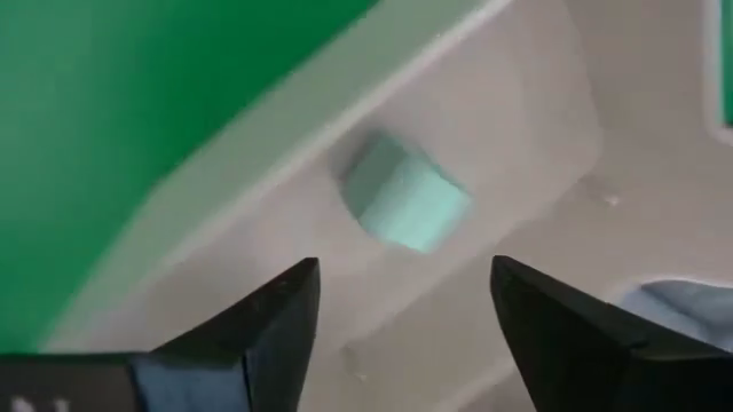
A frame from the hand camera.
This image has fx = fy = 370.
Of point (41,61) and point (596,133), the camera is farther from point (596,133).
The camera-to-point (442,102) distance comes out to 14.9 cm.
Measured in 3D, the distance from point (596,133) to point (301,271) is 17.0 cm.
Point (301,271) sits 9.1 cm from the camera.
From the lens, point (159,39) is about 11.0 cm away.
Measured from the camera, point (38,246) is 13.0 cm away.
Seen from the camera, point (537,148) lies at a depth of 17.8 cm.
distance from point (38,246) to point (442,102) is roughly 15.8 cm
